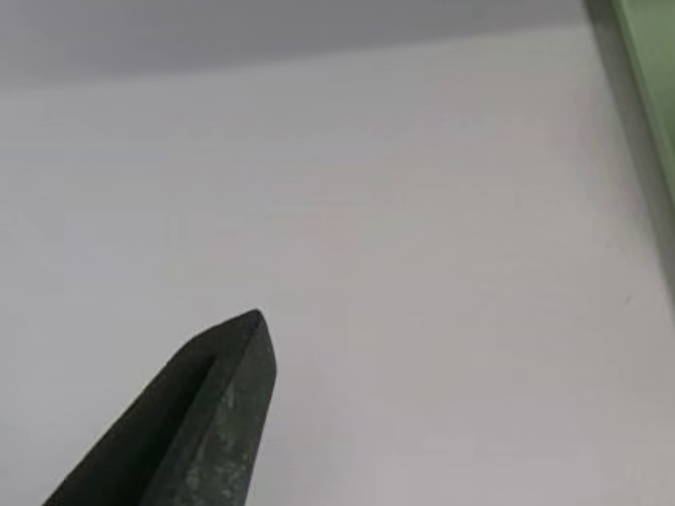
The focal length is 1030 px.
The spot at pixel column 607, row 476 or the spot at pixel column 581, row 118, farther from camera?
the spot at pixel column 581, row 118
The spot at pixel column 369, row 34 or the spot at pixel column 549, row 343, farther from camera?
the spot at pixel column 369, row 34
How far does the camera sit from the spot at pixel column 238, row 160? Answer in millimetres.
350 millimeters
